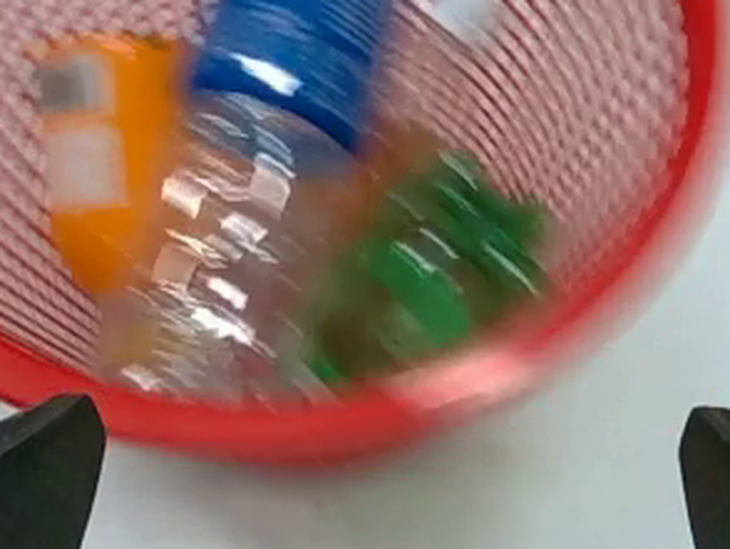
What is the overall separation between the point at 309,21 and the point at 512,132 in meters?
0.12

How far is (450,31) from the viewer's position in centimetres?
40.2

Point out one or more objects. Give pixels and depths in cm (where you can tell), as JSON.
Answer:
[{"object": "blue-label bottle", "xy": [294, 23], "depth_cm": 31.8}, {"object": "clear bottle", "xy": [207, 296]}, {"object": "green bottle", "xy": [443, 247]}, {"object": "orange bottle", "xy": [103, 160], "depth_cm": 33.3}]

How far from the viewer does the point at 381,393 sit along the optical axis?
23.3cm

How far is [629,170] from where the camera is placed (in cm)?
31.7

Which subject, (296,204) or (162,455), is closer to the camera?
(296,204)

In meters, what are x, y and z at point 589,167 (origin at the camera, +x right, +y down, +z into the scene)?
(0.083, -0.039, 0.356)

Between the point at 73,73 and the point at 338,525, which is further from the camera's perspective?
the point at 338,525

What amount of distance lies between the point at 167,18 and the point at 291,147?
0.12 m

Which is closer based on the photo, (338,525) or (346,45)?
(346,45)

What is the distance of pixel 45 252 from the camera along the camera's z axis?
1.092ft

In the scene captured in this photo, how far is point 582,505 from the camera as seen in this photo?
0.43 m

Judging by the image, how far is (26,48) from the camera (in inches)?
14.11

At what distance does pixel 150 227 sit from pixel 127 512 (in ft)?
0.55

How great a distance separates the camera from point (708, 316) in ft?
1.54

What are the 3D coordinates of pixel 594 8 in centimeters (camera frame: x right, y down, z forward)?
(8.1, -9.4, 34.3)

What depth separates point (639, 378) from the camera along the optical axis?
456 millimetres

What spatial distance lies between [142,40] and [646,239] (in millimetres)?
195
